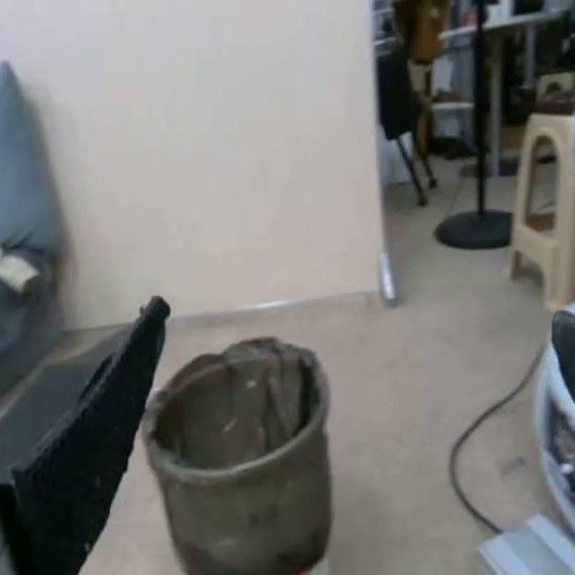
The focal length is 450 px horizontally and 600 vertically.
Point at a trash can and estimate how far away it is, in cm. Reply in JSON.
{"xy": [234, 429], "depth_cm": 72.2}
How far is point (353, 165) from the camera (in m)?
1.48
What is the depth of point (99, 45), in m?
1.39
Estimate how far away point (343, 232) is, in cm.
154.1
